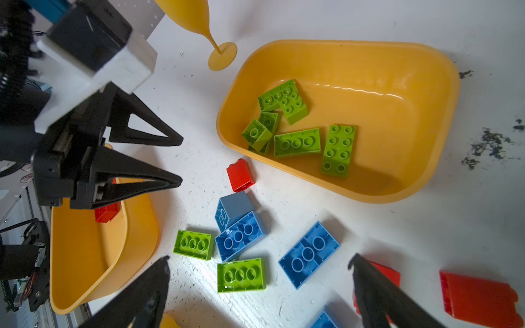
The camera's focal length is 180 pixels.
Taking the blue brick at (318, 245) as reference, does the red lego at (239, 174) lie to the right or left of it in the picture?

Left.

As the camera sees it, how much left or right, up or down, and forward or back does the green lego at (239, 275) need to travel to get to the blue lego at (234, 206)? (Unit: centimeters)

Left 0.8 cm, then up 7.9 cm, then forward 1.0 cm.

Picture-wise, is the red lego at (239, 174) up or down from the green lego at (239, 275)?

Up.

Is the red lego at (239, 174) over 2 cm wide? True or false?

True.

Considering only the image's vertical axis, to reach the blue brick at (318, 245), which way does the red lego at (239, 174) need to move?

Down.

